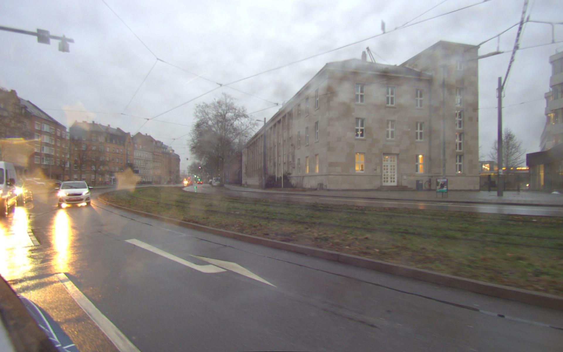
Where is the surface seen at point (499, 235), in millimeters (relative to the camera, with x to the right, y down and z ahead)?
(5355, 1419, 7041)

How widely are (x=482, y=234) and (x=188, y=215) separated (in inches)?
368

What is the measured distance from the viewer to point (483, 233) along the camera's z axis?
744cm

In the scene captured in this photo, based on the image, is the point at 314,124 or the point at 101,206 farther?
the point at 314,124

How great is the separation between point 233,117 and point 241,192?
20836mm

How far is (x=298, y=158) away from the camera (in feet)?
126

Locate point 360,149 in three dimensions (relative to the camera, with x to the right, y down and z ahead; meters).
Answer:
(8.56, -2.52, 30.10)

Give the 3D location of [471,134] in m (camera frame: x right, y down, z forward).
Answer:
(21.07, -4.23, 31.63)

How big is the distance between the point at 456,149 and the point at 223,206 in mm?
27423

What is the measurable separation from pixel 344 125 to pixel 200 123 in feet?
106

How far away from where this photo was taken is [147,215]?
11.3m

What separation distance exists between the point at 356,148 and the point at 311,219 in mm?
21284

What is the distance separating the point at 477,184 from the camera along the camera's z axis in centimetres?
3157

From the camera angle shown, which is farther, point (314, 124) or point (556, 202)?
point (314, 124)

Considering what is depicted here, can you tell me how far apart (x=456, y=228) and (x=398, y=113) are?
1012 inches

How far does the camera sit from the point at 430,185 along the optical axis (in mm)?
31898

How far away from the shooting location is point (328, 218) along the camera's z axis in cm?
1003

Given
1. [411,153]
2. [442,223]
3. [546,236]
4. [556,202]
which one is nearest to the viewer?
[546,236]

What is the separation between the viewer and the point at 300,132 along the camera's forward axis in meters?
37.8

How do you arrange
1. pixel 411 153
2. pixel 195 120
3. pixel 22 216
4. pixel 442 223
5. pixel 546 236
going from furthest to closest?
pixel 195 120 > pixel 411 153 > pixel 22 216 > pixel 442 223 > pixel 546 236

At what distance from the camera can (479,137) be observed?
3202 centimetres

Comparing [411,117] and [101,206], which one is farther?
[411,117]

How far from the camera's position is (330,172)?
29.2 meters
